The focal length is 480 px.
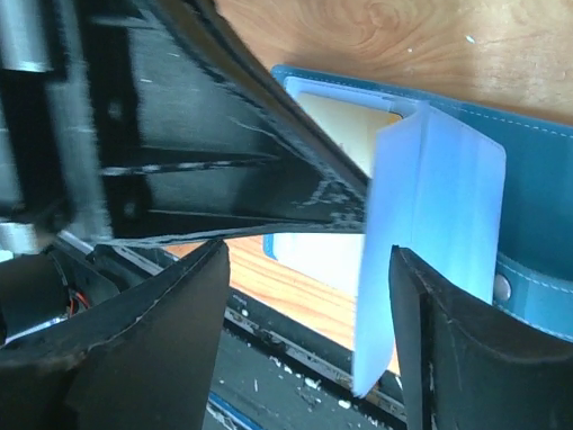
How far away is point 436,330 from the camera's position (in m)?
0.085

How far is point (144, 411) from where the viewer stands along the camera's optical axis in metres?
0.087

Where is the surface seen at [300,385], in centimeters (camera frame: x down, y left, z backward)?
(10.2, -0.9, -29.2)

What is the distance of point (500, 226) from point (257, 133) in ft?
0.329

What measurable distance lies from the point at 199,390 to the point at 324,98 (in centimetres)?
13.4

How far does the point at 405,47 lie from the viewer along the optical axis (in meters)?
0.190

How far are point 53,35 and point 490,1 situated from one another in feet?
0.462

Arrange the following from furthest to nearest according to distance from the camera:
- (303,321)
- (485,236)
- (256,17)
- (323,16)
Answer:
1. (303,321)
2. (256,17)
3. (323,16)
4. (485,236)

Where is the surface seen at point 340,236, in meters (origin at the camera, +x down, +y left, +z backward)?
(0.010, -0.026, -0.224)

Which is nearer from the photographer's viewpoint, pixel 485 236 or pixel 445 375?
pixel 445 375

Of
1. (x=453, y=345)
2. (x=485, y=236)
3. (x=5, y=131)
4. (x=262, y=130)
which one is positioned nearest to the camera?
(x=453, y=345)

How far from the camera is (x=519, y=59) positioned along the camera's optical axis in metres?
0.163

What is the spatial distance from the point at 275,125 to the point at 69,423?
92 mm

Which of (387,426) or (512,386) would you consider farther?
(387,426)

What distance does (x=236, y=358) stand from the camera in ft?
1.071

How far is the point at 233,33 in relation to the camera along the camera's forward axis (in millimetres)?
145

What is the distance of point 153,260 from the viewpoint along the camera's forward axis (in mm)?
374

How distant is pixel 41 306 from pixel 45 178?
333 mm

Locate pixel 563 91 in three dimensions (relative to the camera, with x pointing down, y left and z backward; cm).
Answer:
(-4.2, -9.5, -15.6)

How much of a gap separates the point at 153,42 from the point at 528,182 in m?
0.132

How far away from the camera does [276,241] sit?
0.255 meters

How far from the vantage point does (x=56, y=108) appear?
12.5 centimetres

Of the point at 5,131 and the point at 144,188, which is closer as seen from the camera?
the point at 5,131
